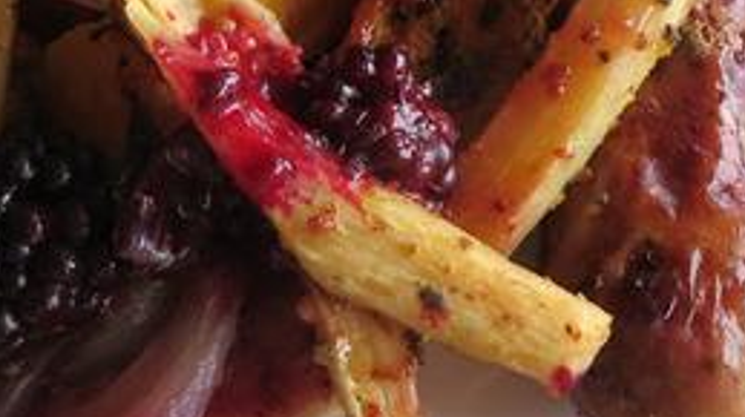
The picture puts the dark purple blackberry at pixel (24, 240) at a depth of 290 mm.
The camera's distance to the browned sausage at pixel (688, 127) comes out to 301 mm.
